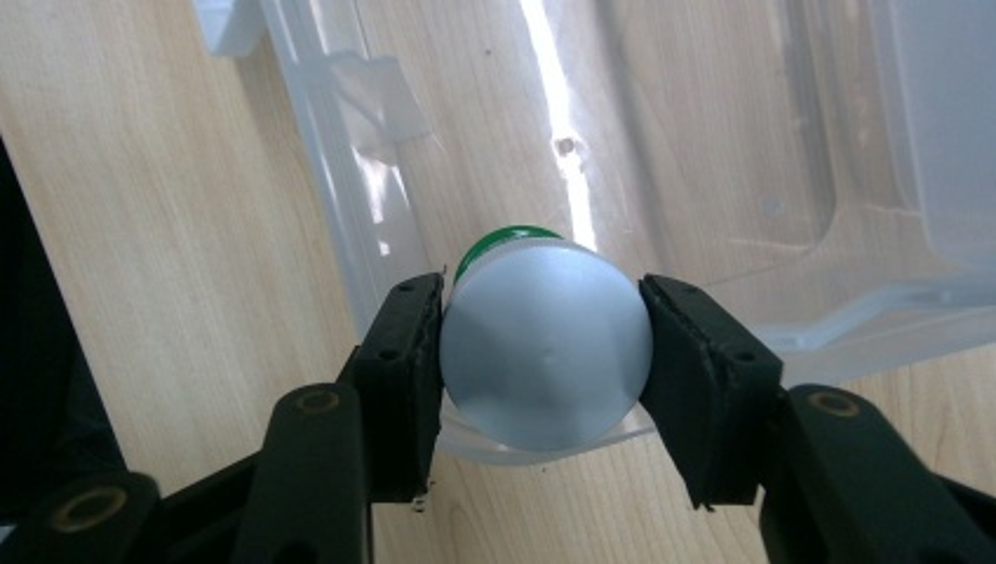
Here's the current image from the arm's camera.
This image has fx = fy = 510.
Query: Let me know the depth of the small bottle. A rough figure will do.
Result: Looking through the camera, the small bottle is about 9 centimetres away.
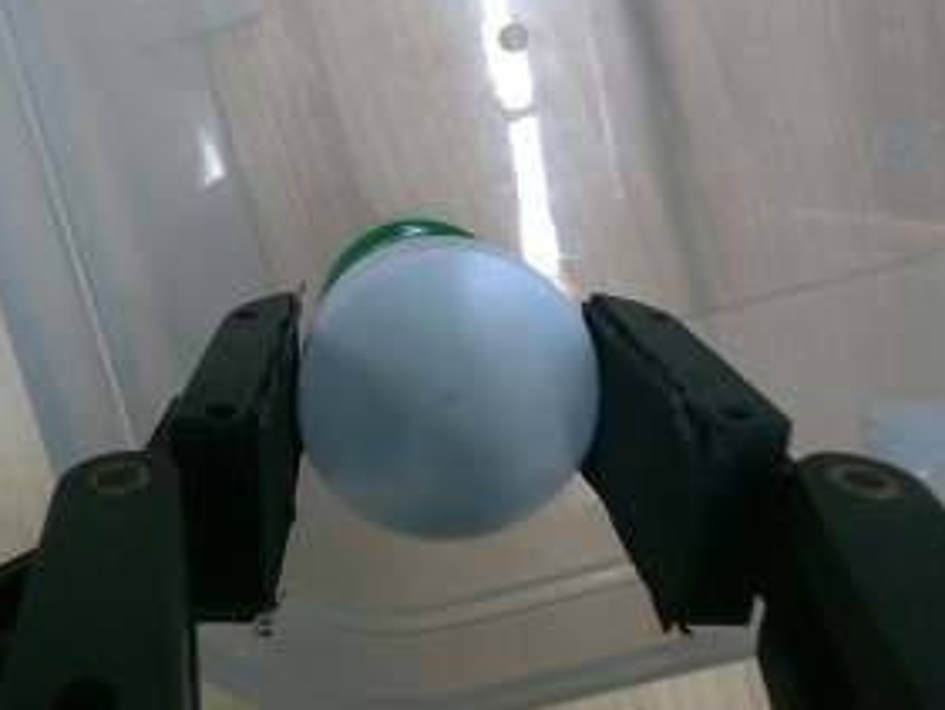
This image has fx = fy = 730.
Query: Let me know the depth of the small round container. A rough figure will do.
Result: Looking through the camera, the small round container is about 9 centimetres away.
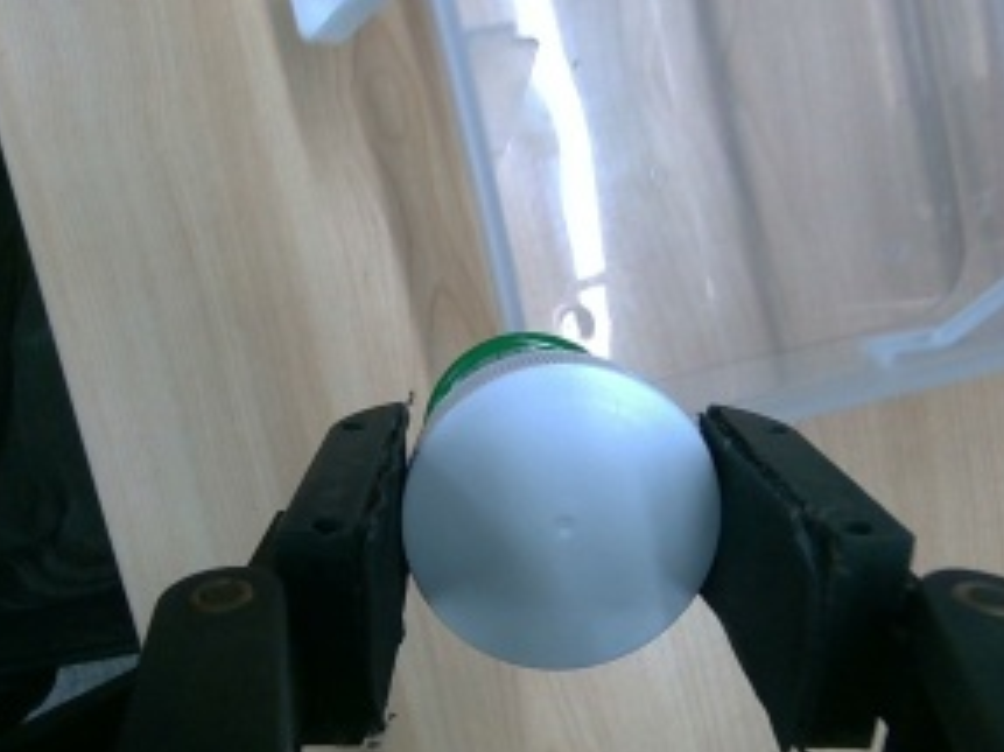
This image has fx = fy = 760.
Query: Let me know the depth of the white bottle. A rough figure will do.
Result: Looking through the camera, the white bottle is about 9 centimetres away.
